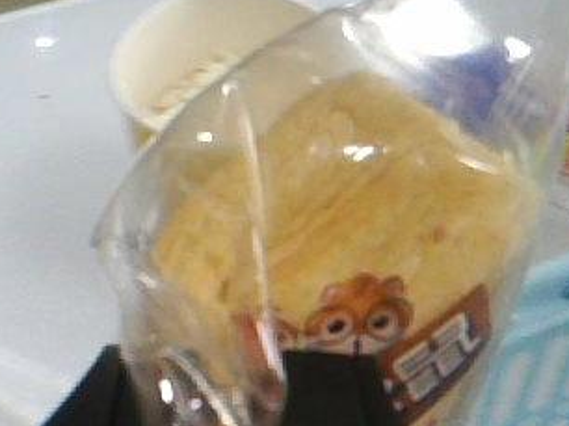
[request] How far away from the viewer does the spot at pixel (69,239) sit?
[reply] 605 millimeters
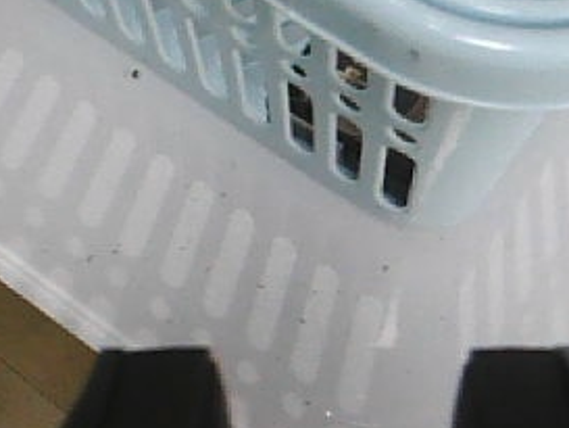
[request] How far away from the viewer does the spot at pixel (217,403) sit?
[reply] 107 millimeters
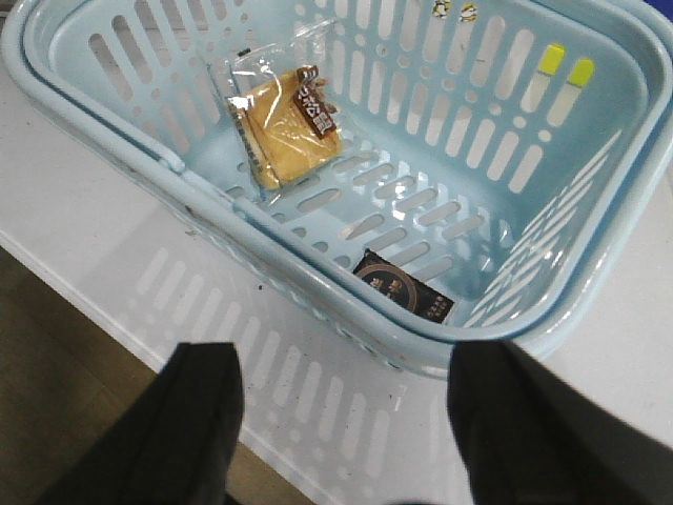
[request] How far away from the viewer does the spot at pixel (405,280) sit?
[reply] 369 millimeters
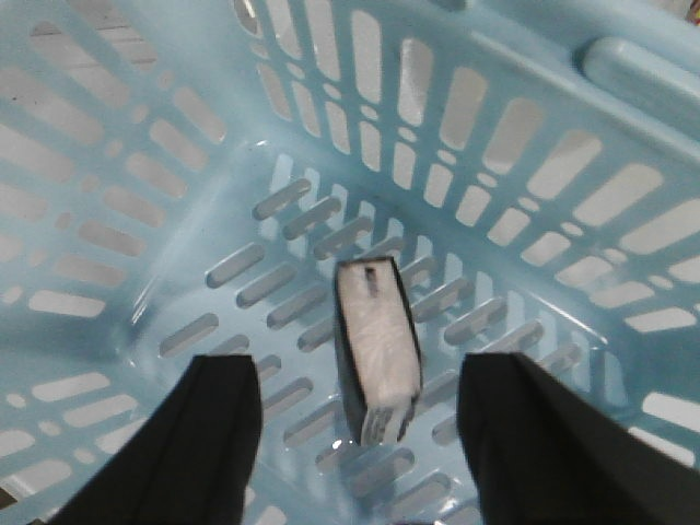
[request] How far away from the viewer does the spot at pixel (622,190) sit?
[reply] 172 millimeters
